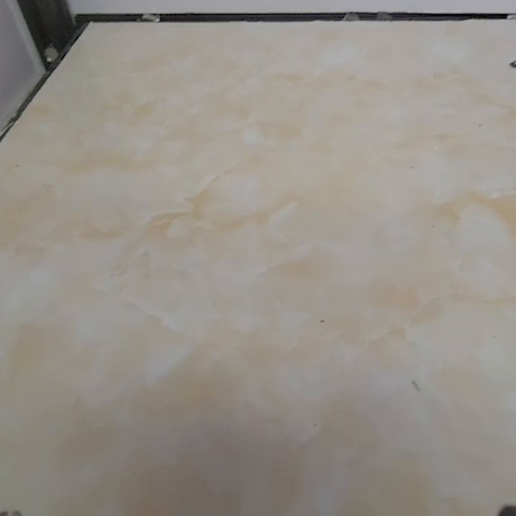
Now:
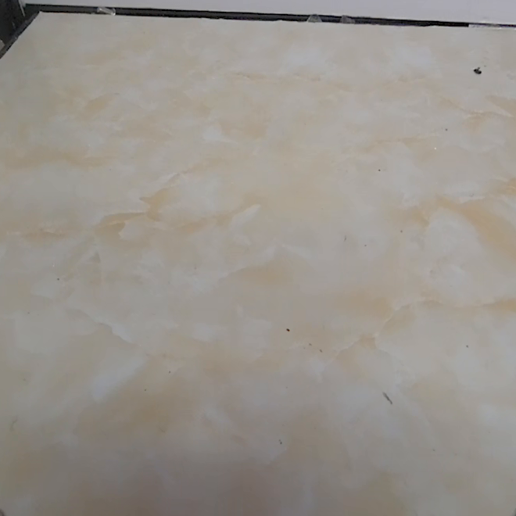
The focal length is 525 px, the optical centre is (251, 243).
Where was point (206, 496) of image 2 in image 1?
[247, 470]
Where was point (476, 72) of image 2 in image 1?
[512, 65]
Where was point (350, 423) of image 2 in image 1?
[379, 408]
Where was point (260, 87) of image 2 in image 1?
[297, 88]
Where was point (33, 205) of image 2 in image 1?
[88, 206]
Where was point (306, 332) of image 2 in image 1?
[339, 323]
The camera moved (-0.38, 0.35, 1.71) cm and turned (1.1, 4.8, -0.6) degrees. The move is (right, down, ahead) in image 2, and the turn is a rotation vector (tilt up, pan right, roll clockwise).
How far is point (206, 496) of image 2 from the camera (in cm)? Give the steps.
Match in image 1: (247, 470)
Lens distortion: small, but non-square pixels can throw off triangulation
Estimated depth ≈ 17.5 cm
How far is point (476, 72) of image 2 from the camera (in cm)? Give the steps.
Match in image 1: (512, 65)
Lens distortion: small, but non-square pixels can throw off triangulation
Estimated depth ≈ 33.9 cm
